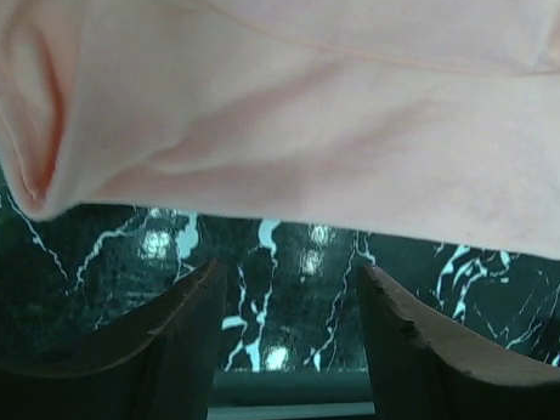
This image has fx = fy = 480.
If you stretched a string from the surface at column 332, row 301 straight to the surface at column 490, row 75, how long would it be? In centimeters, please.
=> 12.2 cm.
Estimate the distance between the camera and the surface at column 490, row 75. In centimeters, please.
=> 19.8 cm.
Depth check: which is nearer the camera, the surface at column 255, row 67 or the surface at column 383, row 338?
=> The surface at column 383, row 338.
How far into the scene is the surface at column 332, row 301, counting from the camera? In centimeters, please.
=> 22.3 cm.
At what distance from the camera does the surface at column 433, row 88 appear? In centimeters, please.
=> 19.2 cm.
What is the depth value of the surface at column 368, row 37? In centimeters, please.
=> 17.5 cm.
